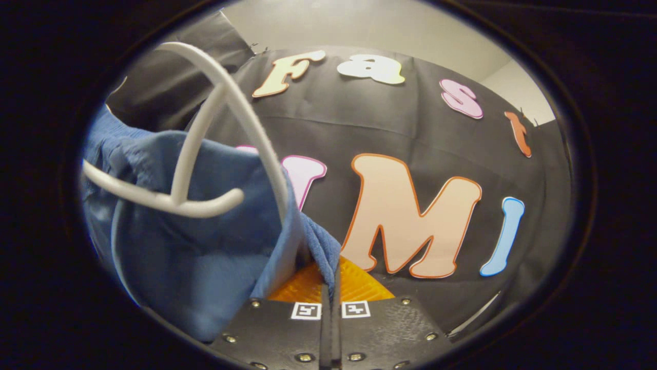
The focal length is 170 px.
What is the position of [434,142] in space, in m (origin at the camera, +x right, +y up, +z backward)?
(0.276, 0.140, -0.352)

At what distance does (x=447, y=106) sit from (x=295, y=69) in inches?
24.47

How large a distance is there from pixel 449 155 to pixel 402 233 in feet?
0.852

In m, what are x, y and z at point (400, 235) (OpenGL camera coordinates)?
(0.153, -0.114, -0.320)

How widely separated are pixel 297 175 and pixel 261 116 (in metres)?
0.311

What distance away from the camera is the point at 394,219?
12.90 inches

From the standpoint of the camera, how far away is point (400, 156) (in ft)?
1.172

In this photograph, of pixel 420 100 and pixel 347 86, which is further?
pixel 347 86

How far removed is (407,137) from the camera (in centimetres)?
36.6

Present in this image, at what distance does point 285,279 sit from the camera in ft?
0.314

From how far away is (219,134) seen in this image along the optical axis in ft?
1.598

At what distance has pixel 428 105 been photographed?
38.2 cm

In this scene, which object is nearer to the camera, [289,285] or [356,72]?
[289,285]

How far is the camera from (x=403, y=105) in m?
0.392

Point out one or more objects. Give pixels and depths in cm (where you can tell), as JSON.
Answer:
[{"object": "white hanger", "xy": [194, 141]}, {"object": "black cloth wall", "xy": [411, 133], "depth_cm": 36.7}, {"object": "blue garment", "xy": [205, 246]}]

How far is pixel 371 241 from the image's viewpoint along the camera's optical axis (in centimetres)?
32.8

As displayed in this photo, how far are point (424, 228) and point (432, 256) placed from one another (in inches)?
3.30
